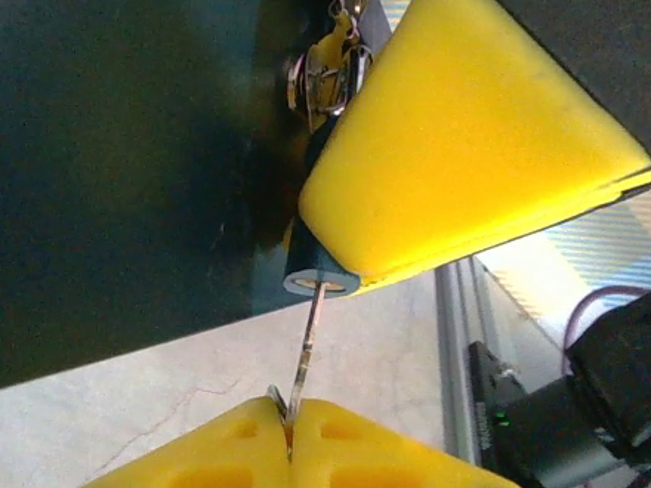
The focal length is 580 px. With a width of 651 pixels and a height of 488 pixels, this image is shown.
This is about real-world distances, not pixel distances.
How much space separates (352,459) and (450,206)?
3.4cm

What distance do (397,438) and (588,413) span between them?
0.343 metres

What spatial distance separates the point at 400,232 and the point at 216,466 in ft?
0.127

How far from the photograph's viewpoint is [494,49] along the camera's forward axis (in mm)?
71

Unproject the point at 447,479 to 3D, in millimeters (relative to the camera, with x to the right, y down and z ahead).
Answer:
(14, 27, 69)

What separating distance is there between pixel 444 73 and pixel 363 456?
0.049 meters

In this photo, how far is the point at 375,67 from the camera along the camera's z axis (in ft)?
0.254

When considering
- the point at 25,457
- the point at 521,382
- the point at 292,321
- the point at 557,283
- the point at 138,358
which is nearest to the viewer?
the point at 25,457

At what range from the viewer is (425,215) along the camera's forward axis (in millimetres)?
79

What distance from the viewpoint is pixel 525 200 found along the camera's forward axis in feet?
0.242

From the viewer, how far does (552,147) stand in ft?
0.233

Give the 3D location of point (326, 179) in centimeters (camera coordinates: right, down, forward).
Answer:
(0.0, -0.9, 8.4)

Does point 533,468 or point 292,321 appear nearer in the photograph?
point 292,321

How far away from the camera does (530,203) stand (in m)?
0.074

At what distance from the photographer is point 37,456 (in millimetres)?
164

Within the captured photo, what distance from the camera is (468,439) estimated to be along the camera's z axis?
0.387 m

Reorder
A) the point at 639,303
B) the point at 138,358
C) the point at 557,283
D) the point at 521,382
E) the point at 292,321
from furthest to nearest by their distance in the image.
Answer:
the point at 557,283, the point at 521,382, the point at 639,303, the point at 292,321, the point at 138,358

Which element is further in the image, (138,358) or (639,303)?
(639,303)

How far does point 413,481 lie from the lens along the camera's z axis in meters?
0.072

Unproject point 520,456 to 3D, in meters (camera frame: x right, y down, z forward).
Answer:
(0.125, 0.137, 0.391)

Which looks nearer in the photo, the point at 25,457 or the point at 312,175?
the point at 312,175

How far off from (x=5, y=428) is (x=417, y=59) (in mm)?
155

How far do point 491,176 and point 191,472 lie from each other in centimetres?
5.2
